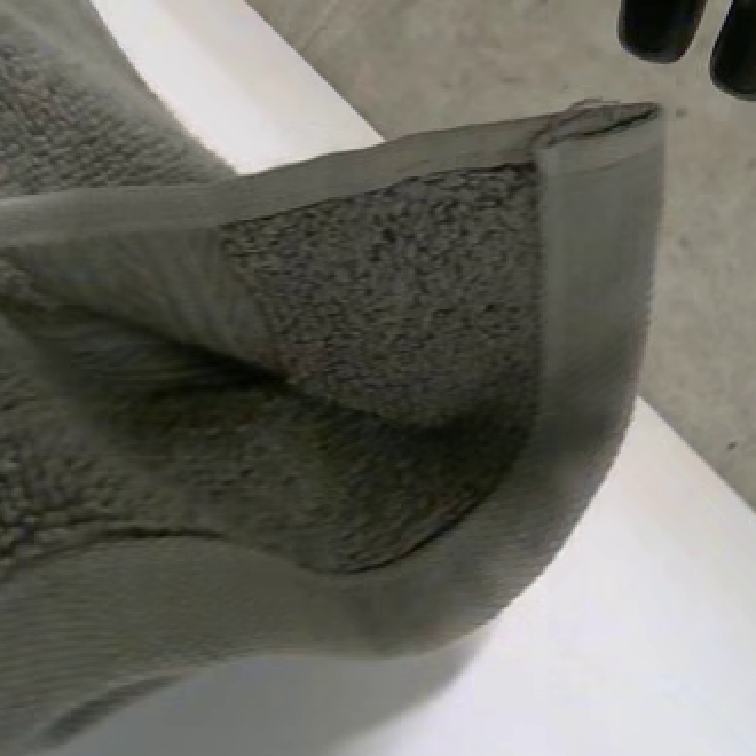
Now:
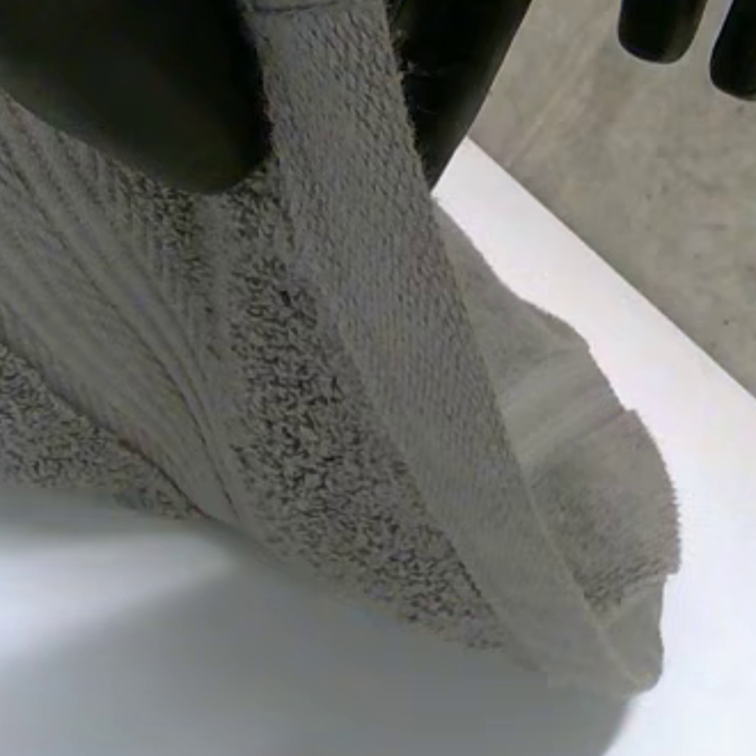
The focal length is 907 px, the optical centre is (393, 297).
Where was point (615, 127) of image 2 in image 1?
[415, 10]
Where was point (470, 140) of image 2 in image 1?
[260, 18]
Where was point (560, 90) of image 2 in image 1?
out of view
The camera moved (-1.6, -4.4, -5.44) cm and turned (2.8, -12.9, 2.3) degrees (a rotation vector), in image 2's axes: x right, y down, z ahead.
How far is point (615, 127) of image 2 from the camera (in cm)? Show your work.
In image 1: (415, 10)
Lens distortion: small
Without the rotation = (415, 10) rotated by (-2.8, 12.9, -2.3) degrees = (611, 46)
Disparity in y = 46 − 127 = -81 px
Pixels from centre = 46 − 297 = -251 px
Depth = (focal length × move down − pixels from centre × move ahead) ÷ disparity = (907 × (-4.4) − (-251) × (-5.44)) ÷ (-81) = (-3990.8 − 1365.44) ÷ (-81) = -5356.24 ÷ (-81) = 66.1 cm
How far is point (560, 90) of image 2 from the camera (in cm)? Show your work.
In image 1: out of view, so can't triangulate
Depth ≈ 68.2 cm
